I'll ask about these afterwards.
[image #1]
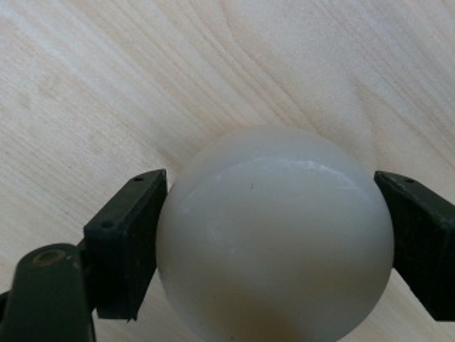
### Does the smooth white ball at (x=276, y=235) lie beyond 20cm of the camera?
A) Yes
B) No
B)

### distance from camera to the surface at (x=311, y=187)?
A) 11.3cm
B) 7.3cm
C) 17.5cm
B)

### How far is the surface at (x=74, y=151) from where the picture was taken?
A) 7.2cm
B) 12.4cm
B)

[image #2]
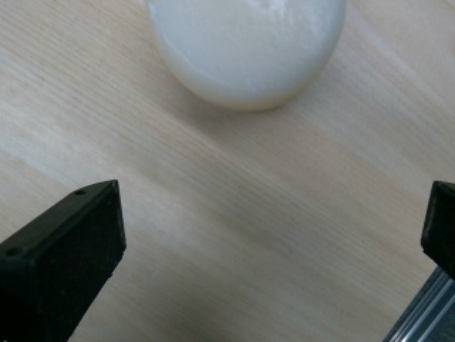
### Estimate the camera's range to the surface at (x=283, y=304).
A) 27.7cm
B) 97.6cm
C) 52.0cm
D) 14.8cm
D)

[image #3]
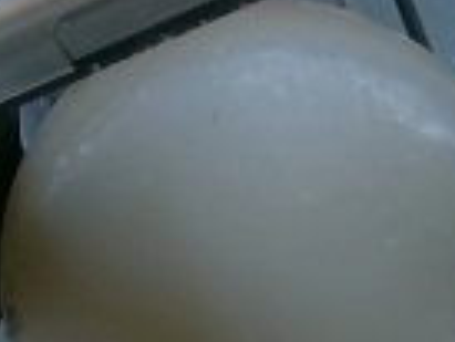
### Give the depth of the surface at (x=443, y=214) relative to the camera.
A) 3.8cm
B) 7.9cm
B)

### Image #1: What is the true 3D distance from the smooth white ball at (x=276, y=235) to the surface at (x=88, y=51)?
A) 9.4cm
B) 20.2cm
A)

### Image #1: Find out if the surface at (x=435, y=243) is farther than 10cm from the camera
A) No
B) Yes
A)

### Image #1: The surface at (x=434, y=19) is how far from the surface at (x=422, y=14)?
0.5cm

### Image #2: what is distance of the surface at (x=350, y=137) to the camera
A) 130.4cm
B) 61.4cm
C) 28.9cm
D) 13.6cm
D)

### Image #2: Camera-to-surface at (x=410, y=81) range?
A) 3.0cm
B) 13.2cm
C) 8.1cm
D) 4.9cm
B)

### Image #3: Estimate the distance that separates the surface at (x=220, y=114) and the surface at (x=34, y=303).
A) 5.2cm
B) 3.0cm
B)

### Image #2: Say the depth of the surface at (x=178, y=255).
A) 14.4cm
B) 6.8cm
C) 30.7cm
A)

